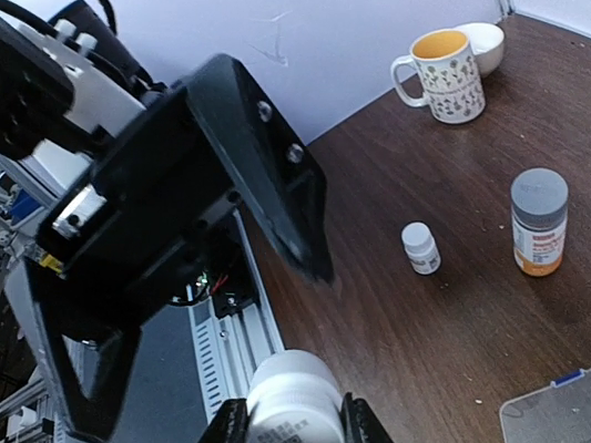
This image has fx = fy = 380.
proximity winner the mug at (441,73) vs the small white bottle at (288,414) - the small white bottle
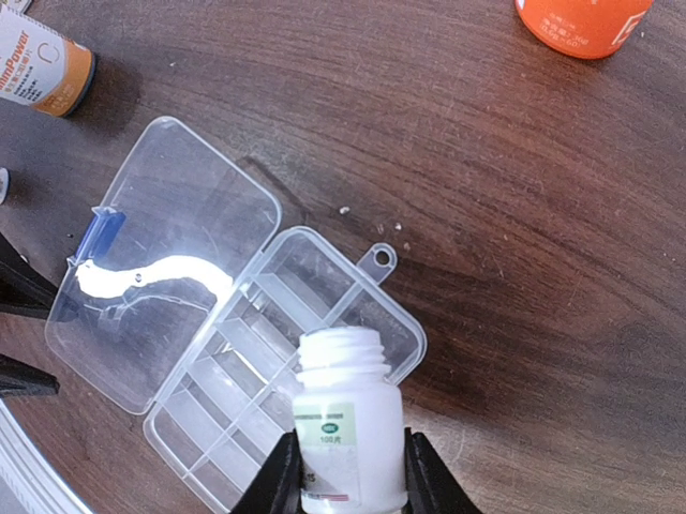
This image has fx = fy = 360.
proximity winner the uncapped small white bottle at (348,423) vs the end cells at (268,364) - the uncapped small white bottle
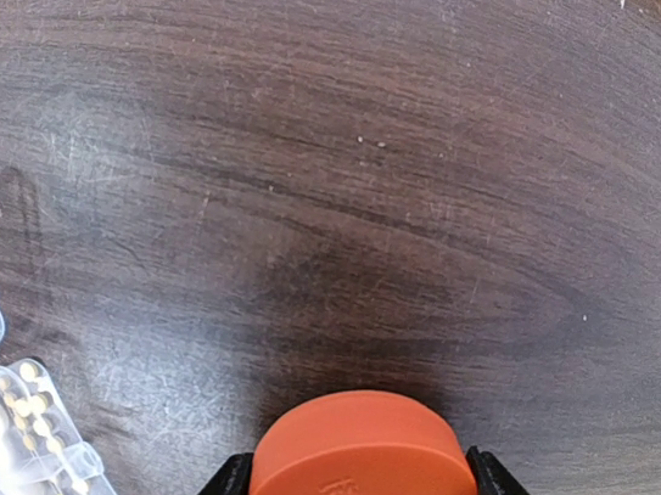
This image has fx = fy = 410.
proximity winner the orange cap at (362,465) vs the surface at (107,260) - the orange cap at (362,465)
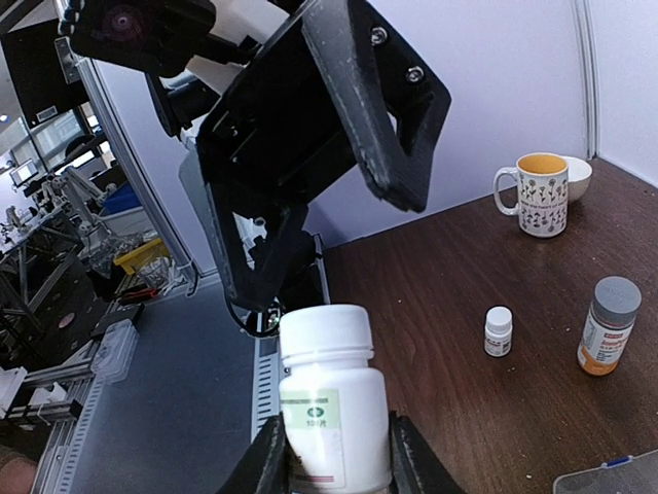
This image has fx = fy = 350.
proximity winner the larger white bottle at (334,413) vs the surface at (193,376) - the larger white bottle at (334,413)
